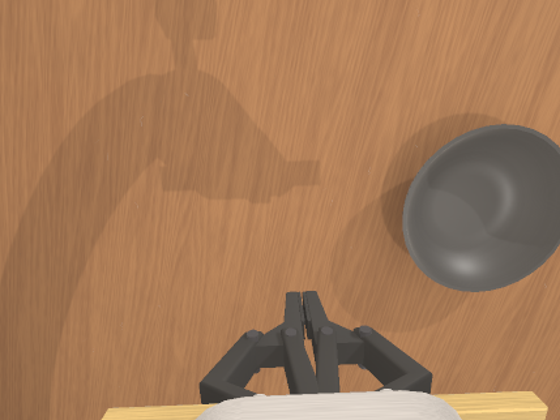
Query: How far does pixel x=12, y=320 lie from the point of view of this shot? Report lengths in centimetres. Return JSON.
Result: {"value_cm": 27}
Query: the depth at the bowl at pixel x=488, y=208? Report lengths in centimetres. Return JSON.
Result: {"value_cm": 25}
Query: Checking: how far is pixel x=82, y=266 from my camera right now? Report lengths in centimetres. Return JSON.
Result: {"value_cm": 26}
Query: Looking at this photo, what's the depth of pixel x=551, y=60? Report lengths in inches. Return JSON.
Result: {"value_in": 9}
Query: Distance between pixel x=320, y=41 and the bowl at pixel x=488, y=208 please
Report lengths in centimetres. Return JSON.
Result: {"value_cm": 20}
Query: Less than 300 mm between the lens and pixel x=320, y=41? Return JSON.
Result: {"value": true}
